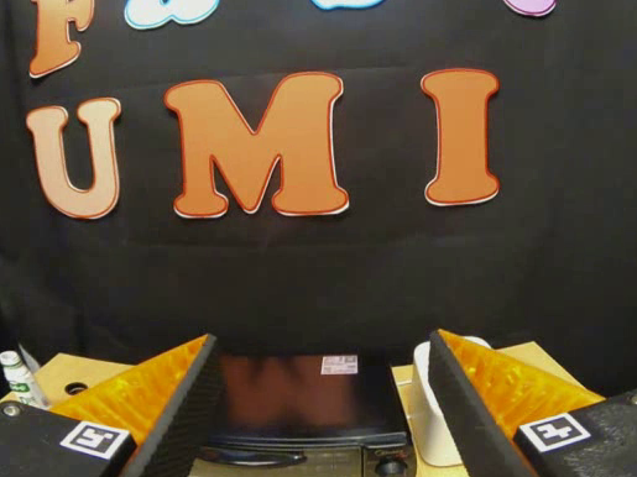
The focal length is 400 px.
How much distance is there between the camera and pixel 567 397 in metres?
0.09

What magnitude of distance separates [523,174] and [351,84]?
40.3 centimetres

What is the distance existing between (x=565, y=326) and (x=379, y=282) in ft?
1.59

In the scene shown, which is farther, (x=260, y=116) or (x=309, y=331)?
(x=309, y=331)

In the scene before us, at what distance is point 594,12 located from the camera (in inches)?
24.44

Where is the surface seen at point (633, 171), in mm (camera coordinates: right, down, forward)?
(724, -139, 712)

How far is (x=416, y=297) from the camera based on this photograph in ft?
2.65

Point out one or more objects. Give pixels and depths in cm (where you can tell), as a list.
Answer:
- black toaster oven (308, 435): 37.2 cm
- white cup-like container (434, 418)
- green label (20, 378): 46.4 cm

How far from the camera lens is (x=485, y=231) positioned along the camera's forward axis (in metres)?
0.77

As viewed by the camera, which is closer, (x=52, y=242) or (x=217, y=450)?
(x=217, y=450)

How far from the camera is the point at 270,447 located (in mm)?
354

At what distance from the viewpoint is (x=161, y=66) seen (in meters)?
0.71

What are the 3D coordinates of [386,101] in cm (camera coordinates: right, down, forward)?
(12.9, -29.1, 71.2)

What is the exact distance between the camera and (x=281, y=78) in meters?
0.71

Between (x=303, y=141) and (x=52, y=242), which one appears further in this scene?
(x=52, y=242)

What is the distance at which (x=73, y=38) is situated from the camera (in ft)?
2.31

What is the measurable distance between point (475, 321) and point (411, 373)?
19.6cm

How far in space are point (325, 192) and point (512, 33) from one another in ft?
1.79
